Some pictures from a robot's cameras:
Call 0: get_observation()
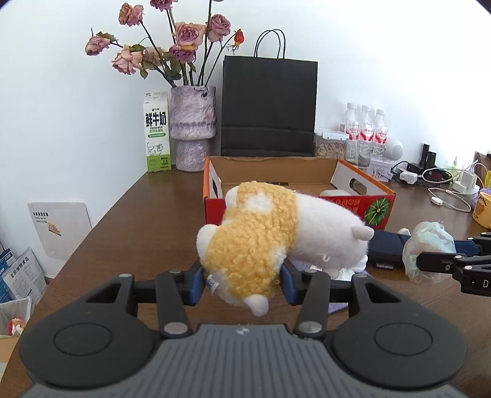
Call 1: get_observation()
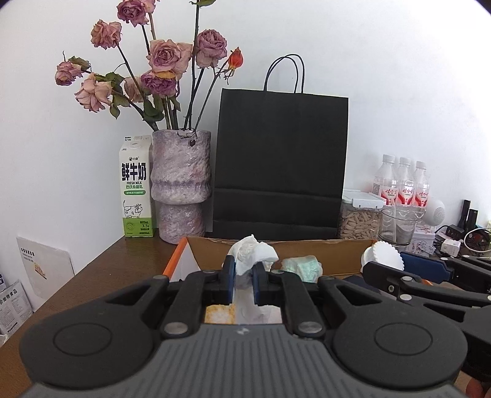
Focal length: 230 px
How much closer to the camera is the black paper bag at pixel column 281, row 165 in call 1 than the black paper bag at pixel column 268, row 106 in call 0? 137 millimeters
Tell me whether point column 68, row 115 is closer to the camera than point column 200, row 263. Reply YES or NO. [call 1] NO
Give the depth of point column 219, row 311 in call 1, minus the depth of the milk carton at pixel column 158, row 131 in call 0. -387 millimeters
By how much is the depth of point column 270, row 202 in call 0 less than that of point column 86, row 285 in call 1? 140 millimeters
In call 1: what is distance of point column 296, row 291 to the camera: 84 millimeters
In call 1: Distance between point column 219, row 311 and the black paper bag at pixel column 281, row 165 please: 304 millimeters
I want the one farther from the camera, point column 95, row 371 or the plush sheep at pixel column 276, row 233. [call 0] the plush sheep at pixel column 276, row 233
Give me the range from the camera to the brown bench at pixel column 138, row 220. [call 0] 387 millimeters
